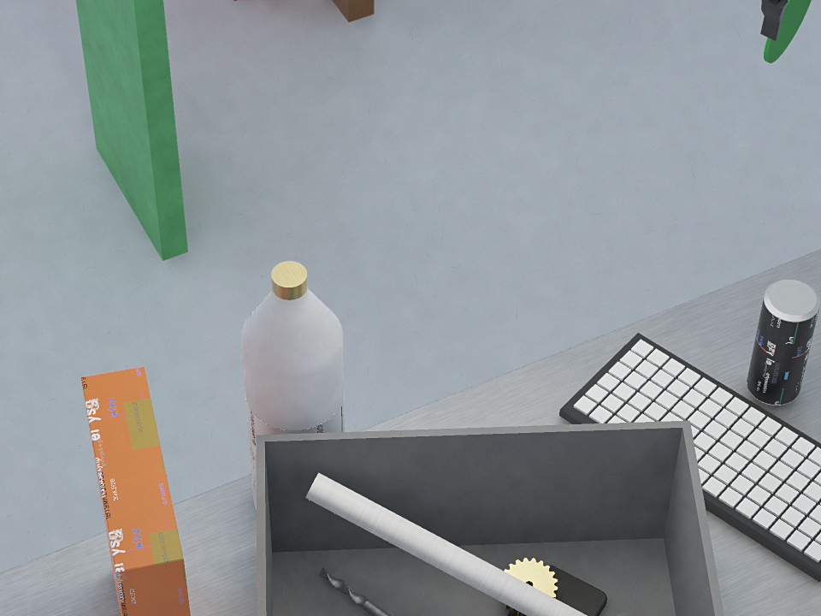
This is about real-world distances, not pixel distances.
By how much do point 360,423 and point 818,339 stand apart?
1033 mm

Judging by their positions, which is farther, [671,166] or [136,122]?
[671,166]

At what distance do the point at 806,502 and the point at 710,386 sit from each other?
0.160m

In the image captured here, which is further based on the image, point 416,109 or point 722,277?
point 416,109

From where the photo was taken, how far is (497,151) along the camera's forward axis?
3.432m

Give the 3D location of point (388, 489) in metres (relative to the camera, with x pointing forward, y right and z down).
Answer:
(1.912, -0.020, 0.163)

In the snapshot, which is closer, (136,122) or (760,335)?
(760,335)

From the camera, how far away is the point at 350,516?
6.082 ft

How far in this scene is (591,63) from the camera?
3.573 meters

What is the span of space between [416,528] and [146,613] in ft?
0.928

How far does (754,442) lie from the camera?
80.68 inches

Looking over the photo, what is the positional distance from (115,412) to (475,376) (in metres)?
1.434

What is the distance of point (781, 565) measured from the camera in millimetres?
1976

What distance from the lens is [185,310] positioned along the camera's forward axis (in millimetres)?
3199

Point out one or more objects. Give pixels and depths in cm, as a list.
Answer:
- box [135,495]: 167.3 cm

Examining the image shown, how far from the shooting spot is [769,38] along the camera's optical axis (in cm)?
196.0

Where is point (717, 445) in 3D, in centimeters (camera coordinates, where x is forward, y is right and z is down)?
(204.7, 29.4, 13.2)

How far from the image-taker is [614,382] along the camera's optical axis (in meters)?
2.096
